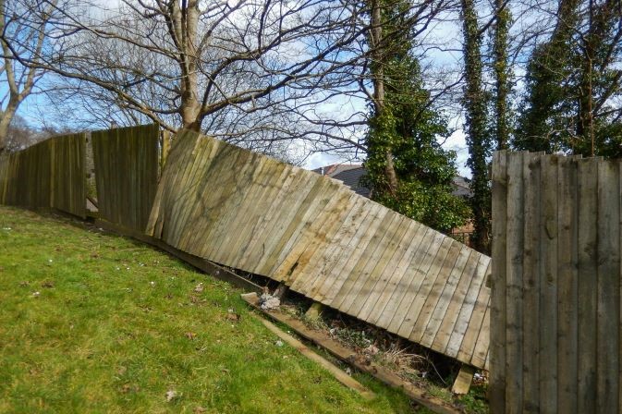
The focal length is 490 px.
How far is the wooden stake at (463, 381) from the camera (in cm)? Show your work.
Endpoints: (467, 365), (458, 394)
Actual size ≈ 29.1 cm
Size in the image = √((467 − 458)² + (394 − 365)²) = 30 px
Depth = focal length × actual size ÷ size in the image = 490 × 29.1 ÷ 30 = 475.3 cm
